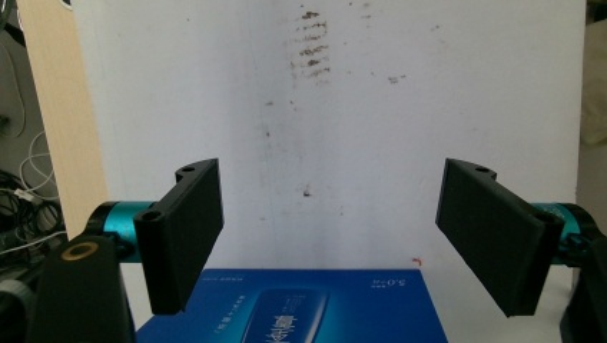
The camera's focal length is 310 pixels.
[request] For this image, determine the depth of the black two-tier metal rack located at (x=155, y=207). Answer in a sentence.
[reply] I don't see a black two-tier metal rack.
[request] Locate the white sheet and estimate the distance from the camera (metres).
[reply] (x=358, y=143), 0.317 m
[request] how far between the surface at (x=268, y=213) and the surface at (x=425, y=120)
Answer in a sentence.
[reply] As the crow flies, the surface at (x=268, y=213) to the surface at (x=425, y=120) is 0.190 m.
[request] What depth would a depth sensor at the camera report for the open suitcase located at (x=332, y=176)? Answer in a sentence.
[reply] I can't tell, because I don't see any open suitcase.
